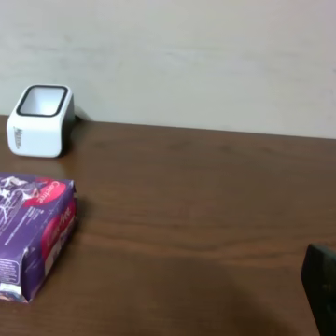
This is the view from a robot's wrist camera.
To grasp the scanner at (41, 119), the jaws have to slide left.
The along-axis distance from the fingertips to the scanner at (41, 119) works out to 377 millimeters.
